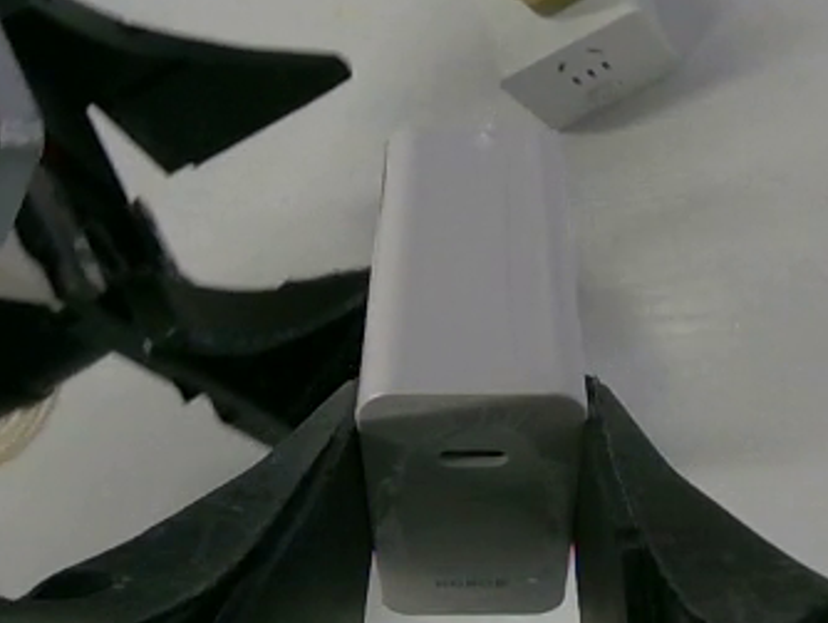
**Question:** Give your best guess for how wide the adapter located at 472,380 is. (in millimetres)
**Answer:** About 28 mm, judging by the image.

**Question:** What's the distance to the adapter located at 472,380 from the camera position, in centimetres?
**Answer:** That's 11.9 cm.

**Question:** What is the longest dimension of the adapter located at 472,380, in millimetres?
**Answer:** I'd say 74 mm.

